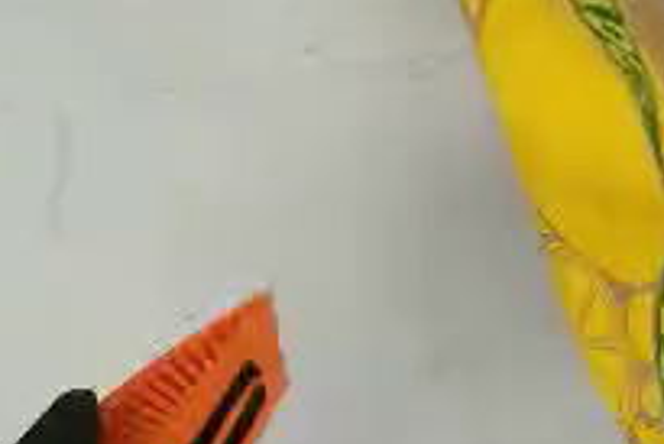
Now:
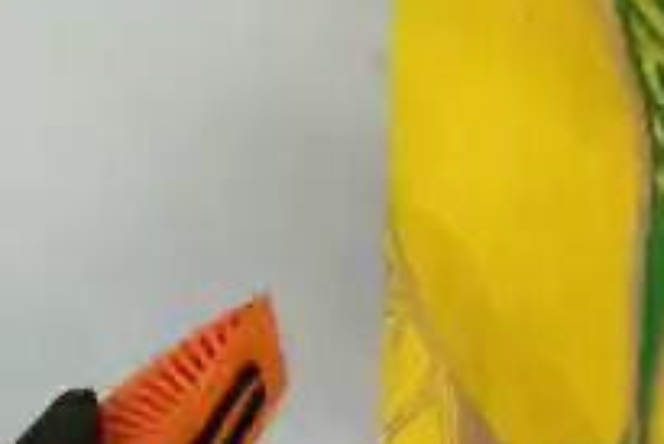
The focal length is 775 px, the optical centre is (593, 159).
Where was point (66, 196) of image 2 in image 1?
[334, 274]
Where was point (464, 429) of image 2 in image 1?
[618, 295]
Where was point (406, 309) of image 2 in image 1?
[559, 249]
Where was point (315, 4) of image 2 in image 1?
[439, 102]
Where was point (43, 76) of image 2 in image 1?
[300, 206]
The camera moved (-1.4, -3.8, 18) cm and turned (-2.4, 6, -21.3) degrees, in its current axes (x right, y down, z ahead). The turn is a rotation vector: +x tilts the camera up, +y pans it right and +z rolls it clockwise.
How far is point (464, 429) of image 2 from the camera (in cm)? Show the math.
Same point in image 1: (618, 295)
Lens distortion: small
Without the rotation = (618, 295) rotated by (2.4, -6, 21.3) degrees = (493, 248)
Parallax in y = 248 - 429 = -181 px
Pixels from centre = 248 - 159 = 89 px
Depth = (focal length * move down - pixels from centre * move ahead) / parallax = (775 * (-3.8) - 89 * 18) / (-181) = (-2945 - 1602) / (-181) = -4547 / (-181) = 25.1 cm
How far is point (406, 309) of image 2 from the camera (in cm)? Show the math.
Same point in image 1: (559, 249)
Lens distortion: small
Without the rotation = (559, 249) rotated by (2.4, -6, 21.3) degrees = (454, 184)
Parallax in y = 184 - 309 = -125 px
Pixels from centre = 184 - 159 = 25 px
Depth = (focal length * move down - pixels from centre * move ahead) / parallax = (775 * (-3.8) - 25 * 18) / (-125) = (-2945 - 450) / (-125) = -3395 / (-125) = 27.2 cm
